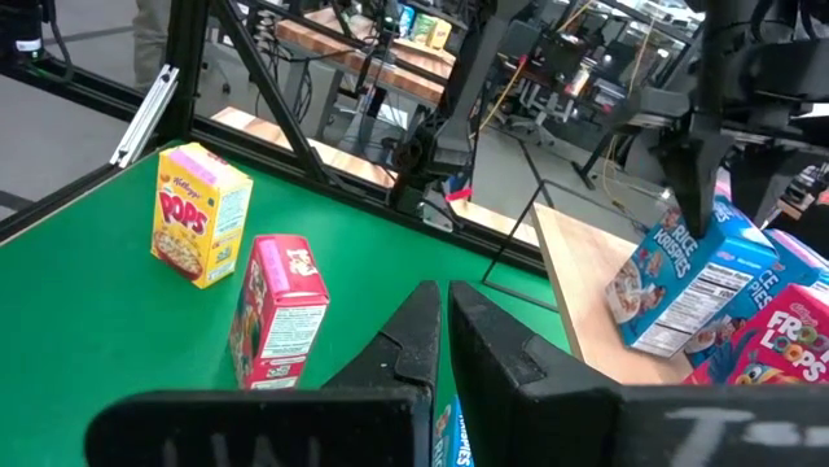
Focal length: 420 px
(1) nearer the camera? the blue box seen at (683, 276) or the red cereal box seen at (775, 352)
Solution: red cereal box
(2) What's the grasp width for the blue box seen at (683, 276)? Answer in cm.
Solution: 8.0
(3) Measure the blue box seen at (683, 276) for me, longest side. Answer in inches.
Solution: 5.1
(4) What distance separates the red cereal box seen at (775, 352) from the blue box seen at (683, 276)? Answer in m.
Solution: 0.076
